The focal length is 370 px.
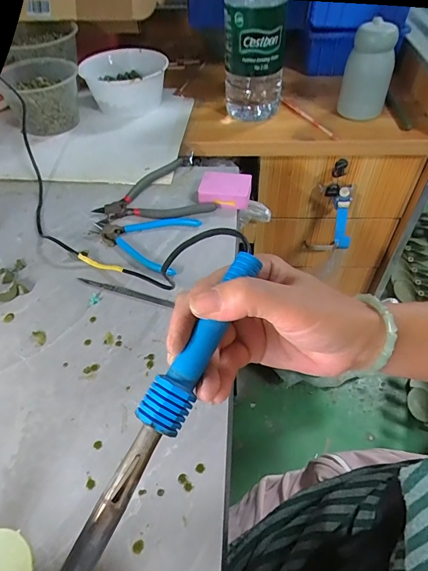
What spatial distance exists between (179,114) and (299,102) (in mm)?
264

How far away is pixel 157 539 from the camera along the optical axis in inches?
11.46

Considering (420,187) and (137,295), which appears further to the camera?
(420,187)

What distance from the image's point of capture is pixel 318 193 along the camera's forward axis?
777 millimetres

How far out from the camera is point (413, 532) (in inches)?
9.87

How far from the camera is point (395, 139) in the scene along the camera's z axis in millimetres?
672

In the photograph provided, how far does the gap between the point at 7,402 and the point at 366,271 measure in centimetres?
83.1

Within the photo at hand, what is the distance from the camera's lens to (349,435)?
1.041 metres

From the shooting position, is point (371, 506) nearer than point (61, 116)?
Yes

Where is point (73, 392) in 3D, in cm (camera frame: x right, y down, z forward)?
(-14.1, 10.8, 37.7)

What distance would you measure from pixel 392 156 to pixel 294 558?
0.651 m

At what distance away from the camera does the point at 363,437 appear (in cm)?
103.0

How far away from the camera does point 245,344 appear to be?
0.837 feet

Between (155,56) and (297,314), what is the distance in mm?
793

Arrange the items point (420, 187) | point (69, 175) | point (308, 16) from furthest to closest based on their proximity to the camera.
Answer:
point (308, 16) > point (420, 187) > point (69, 175)

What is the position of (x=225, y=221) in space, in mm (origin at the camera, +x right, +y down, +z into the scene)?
(16, -95, 551)

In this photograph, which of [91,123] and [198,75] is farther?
[198,75]

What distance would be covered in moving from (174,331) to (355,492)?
29.7 cm

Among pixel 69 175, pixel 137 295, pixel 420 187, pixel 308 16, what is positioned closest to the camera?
pixel 137 295

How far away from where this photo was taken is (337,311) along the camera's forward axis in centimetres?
23.0

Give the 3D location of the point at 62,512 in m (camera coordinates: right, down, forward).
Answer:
(-0.124, 0.187, 0.307)

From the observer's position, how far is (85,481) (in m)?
0.322

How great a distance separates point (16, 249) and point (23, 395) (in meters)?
0.232
